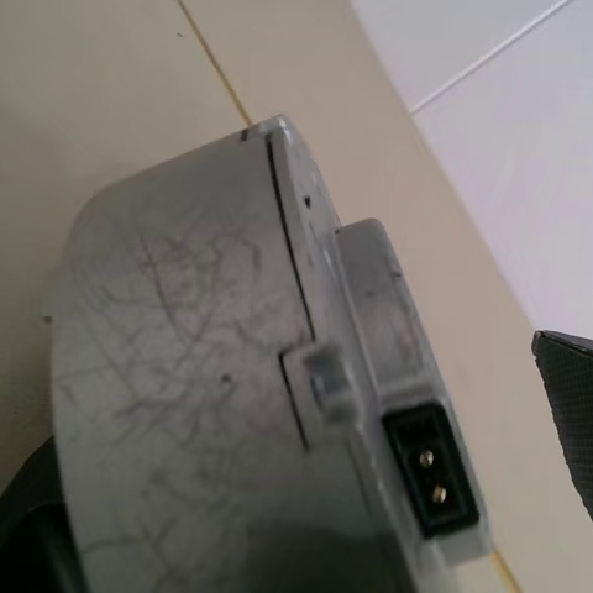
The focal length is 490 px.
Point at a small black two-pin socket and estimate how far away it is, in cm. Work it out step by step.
Pixel: (431, 472)
Endpoints: (411, 409), (454, 531)
Size in pixels = sqrt((454 - 411)**2 + (531 - 409)**2) = 129 px
Physical size ~ 1.6 cm
Distance = focal length * physical size / size in pixels = 490 * 1.6 / 129 = 6.1 cm
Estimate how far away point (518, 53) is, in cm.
48.8
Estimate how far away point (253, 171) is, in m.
0.065
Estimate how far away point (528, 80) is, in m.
0.491
